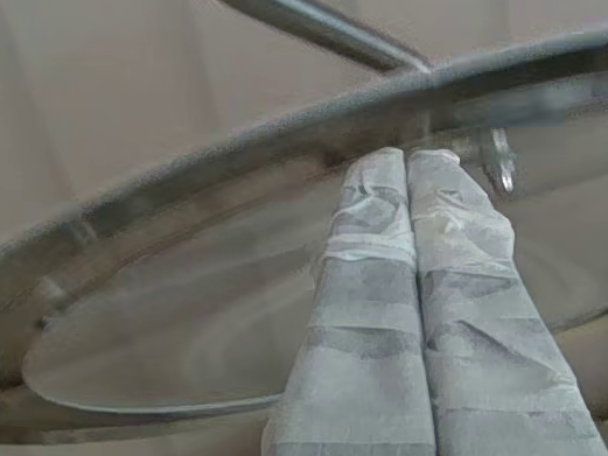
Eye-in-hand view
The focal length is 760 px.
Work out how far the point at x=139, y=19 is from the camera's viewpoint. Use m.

That's 0.317 meters.

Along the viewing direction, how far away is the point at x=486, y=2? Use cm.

Close to 34.4 centimeters.

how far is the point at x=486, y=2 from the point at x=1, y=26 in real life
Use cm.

Estimated: 20.7 centimeters.

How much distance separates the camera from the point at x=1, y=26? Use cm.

Depth: 30.7 centimeters.

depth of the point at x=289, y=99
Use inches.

About 13.6 inches from the camera.

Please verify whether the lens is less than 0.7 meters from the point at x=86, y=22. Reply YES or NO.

YES

